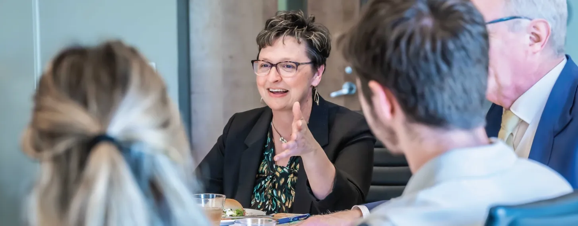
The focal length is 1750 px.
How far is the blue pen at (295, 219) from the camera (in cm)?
345.1
